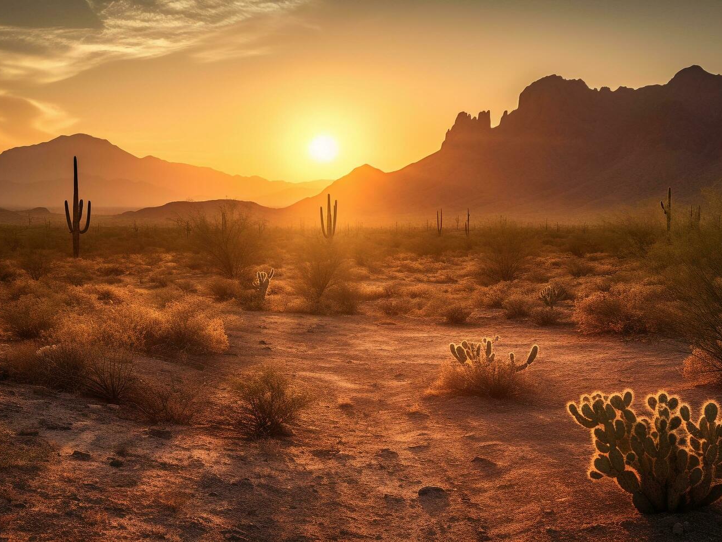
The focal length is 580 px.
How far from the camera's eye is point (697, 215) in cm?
1087

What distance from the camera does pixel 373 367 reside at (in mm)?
11366

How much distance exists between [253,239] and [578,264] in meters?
16.3

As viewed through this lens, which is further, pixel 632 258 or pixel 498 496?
pixel 632 258

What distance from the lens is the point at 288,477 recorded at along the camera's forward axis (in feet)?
19.0

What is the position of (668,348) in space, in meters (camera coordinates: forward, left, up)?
(11.54, -5.94, -1.51)

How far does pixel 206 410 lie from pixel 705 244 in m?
7.42

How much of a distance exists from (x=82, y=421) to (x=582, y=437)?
18.9ft

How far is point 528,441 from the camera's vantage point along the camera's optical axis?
6.86 metres

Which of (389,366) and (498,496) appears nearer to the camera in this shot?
(498,496)

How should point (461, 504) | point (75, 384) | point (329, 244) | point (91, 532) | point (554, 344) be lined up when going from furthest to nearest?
point (329, 244), point (554, 344), point (75, 384), point (461, 504), point (91, 532)

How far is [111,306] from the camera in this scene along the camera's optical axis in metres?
14.3

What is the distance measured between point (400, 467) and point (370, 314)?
1194cm

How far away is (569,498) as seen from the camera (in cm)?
511

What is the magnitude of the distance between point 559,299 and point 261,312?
975 cm

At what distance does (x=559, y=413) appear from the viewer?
8.06 metres

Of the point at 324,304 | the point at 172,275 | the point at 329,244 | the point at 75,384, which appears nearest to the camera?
the point at 75,384

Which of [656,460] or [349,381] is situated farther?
[349,381]

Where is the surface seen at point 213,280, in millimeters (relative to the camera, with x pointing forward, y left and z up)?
(21444, 5513, -342)

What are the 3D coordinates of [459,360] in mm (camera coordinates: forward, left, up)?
(9653, -1612, -1471)

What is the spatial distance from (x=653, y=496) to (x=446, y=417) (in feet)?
12.2

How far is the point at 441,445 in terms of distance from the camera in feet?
22.8

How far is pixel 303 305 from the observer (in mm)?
18233
